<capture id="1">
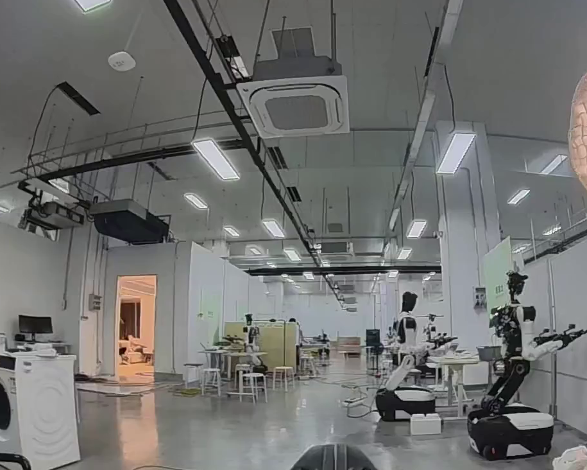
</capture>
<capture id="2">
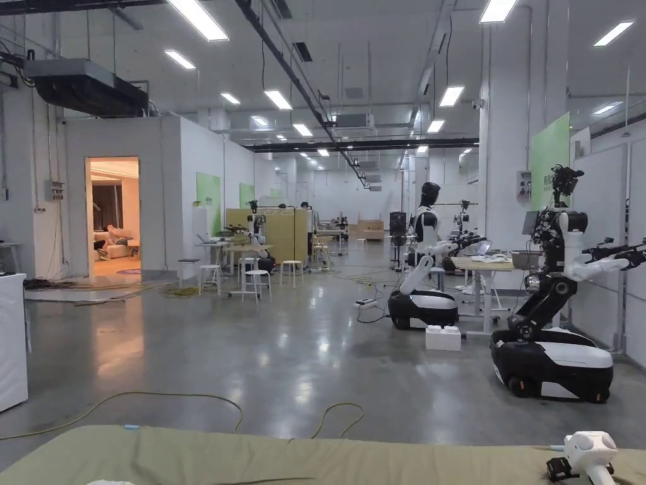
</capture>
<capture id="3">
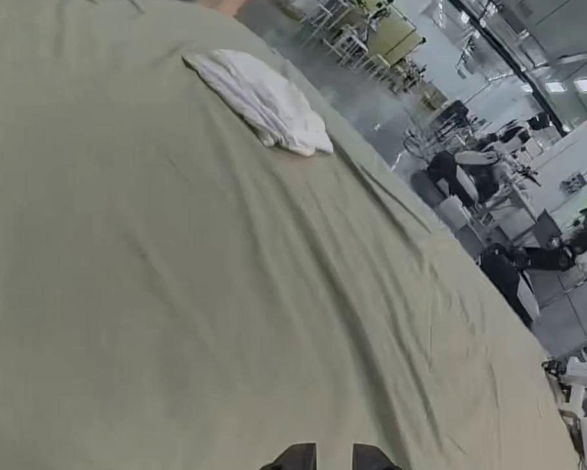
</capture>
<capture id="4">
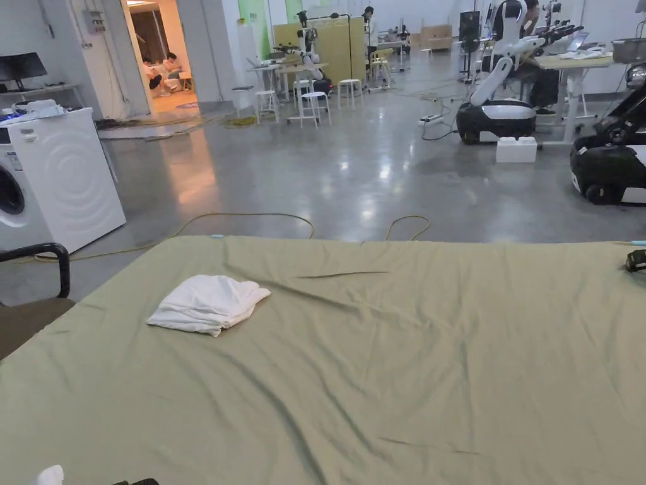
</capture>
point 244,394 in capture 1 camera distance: 19 feet.
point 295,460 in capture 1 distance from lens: 9 feet.
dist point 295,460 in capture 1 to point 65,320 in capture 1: 21 feet.
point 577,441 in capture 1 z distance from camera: 7 feet.
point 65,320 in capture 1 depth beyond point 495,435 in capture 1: 15 feet.
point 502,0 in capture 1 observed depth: 12 feet.
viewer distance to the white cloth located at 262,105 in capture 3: 2 feet.
